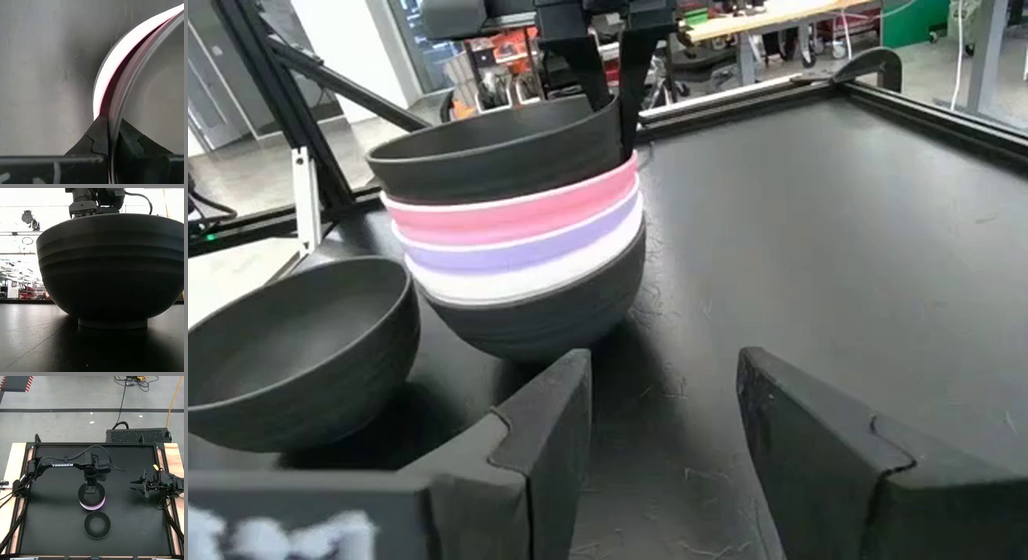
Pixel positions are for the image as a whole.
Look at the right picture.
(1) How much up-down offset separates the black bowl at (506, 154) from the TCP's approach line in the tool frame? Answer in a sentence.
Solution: In the end effector frame, the vertical misalignment between the approach axis and the black bowl at (506, 154) is 3.1 cm up.
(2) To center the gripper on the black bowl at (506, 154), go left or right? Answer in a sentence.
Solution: Relative to my fingers, the black bowl at (506, 154) is on my left.
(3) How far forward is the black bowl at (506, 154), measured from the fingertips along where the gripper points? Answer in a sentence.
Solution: Along where the gripper points, the separation between its tips and the black bowl at (506, 154) is 13.3 cm.
